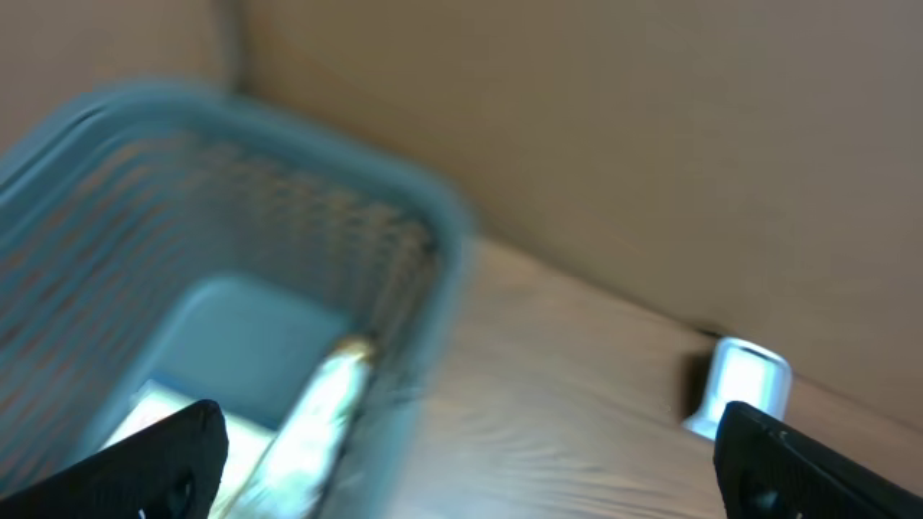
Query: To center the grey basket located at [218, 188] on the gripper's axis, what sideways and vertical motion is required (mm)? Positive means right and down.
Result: [-222, 55]
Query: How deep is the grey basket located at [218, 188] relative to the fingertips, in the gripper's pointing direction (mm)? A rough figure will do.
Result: 337
